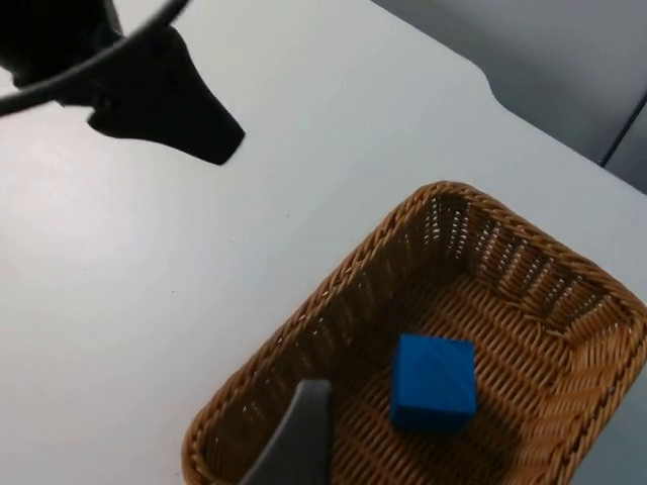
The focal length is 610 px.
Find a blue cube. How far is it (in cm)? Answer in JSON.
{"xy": [432, 379], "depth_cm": 39.3}
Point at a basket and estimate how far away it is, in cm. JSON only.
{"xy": [452, 267], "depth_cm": 50.1}
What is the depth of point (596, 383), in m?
0.407
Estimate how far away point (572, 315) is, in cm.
45.8
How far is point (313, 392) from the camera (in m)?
0.108
